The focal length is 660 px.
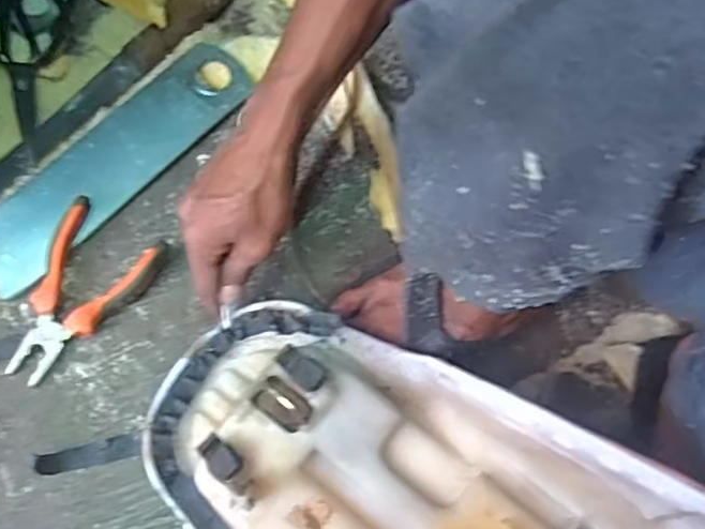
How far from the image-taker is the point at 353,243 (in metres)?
0.588

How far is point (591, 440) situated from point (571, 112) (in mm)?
317

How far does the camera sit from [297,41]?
1.372 ft

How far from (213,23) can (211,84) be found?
0.250 ft

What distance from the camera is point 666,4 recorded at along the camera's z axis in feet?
0.544

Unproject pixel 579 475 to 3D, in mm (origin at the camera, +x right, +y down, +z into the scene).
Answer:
(139, 138, 464)

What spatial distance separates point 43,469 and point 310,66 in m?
0.345

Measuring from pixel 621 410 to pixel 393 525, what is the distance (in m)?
0.231

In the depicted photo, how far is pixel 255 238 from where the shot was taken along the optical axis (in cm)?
45.2

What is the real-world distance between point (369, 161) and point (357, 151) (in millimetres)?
15

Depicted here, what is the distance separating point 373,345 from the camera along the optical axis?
1.641 ft

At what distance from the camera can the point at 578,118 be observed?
0.195 m

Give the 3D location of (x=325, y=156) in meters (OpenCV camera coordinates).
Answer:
(-0.031, -0.097, 0.620)

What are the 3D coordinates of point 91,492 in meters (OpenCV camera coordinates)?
(-0.196, 0.172, 0.460)

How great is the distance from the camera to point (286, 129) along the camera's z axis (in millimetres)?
433

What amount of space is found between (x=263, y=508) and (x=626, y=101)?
1.106 feet

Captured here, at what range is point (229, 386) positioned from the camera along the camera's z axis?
497 mm

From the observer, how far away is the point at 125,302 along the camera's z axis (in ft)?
1.682
